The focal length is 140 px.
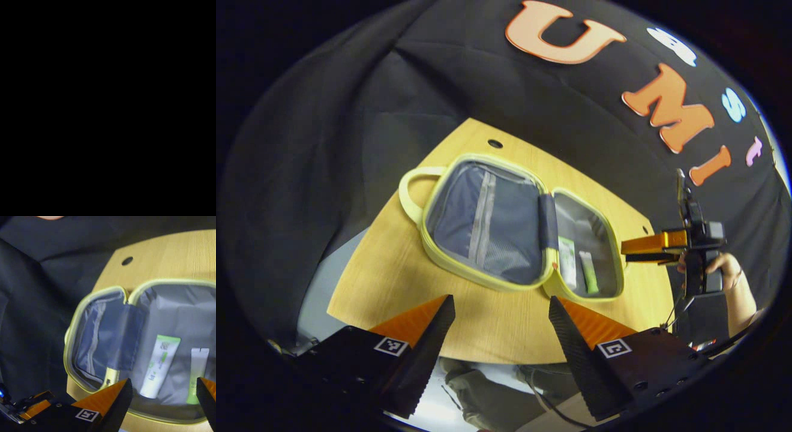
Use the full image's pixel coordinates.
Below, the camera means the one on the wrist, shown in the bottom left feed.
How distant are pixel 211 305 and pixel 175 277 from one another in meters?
0.15

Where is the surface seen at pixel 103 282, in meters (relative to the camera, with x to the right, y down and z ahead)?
(-0.031, -0.204, 0.579)

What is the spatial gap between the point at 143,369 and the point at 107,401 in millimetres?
195

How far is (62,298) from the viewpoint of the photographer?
2.874ft

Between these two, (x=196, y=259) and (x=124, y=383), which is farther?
(x=196, y=259)

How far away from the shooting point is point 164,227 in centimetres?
34.5

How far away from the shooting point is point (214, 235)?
243 mm

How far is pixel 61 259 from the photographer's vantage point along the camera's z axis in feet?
1.95

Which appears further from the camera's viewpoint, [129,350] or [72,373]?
[72,373]

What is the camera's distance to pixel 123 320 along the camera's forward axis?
0.932ft

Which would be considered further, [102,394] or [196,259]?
[196,259]

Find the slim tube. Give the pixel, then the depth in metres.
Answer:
(197, 371), 0.195 metres

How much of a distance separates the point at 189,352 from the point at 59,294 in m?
0.84

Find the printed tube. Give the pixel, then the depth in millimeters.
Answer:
(159, 364), 251 millimeters

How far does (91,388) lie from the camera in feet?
0.95

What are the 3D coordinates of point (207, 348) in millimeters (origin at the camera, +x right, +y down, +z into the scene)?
(176, 53, 196)

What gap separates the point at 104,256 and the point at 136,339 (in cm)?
56.8

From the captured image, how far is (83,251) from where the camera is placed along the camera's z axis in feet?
1.91

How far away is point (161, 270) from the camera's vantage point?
357mm
